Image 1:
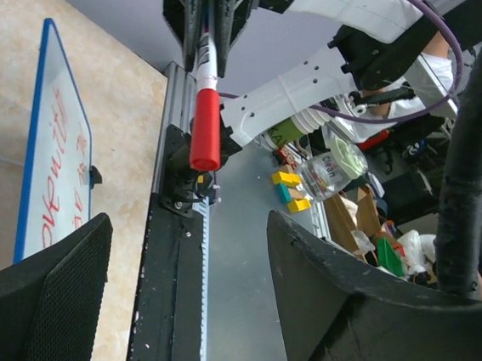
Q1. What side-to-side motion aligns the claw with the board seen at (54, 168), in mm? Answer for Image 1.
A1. left 125

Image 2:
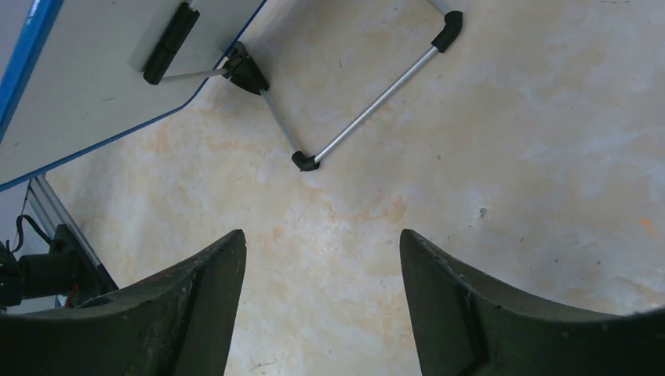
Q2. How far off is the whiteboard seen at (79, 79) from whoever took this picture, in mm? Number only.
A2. 161

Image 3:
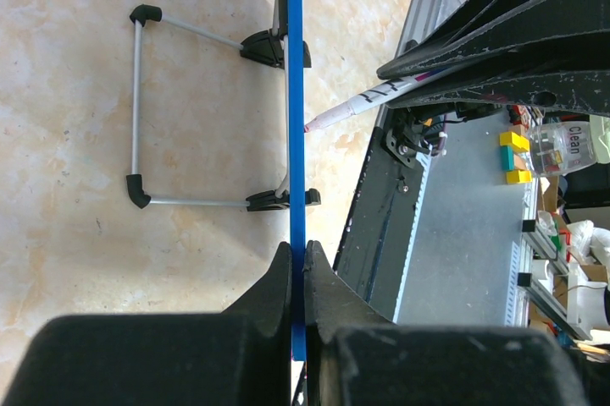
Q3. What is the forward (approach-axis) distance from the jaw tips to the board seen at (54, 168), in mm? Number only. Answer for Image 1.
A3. 140

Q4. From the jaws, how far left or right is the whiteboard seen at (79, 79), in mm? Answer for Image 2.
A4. left 117

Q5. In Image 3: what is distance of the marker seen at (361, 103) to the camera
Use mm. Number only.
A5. 201

